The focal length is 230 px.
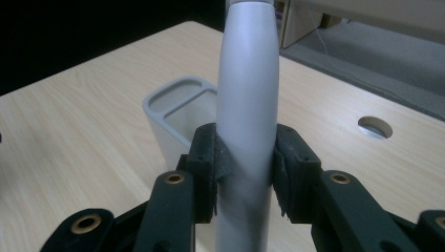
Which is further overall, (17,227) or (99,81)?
(99,81)

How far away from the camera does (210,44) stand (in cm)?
53.8

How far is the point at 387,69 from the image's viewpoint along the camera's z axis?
1.71 metres

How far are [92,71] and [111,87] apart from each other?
86mm

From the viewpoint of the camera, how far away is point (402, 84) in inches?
62.59

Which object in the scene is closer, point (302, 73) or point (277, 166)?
point (277, 166)

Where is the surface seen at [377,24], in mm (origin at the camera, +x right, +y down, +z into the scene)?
(983, -641, 1434)

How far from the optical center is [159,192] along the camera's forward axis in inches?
2.48

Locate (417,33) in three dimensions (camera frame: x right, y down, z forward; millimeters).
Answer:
(1151, -547, 1338)

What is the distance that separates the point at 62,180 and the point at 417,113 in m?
0.55

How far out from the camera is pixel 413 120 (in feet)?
1.21

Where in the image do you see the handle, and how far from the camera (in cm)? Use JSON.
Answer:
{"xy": [248, 89], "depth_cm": 8.3}

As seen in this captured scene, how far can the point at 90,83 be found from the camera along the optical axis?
1.454 ft

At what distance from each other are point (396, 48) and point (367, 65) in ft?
1.40

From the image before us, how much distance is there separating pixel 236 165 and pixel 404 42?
2581mm

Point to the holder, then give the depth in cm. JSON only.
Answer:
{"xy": [155, 103], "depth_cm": 24.8}

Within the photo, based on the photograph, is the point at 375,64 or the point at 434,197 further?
the point at 375,64

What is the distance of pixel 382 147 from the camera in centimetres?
33.3

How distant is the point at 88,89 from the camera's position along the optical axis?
429mm
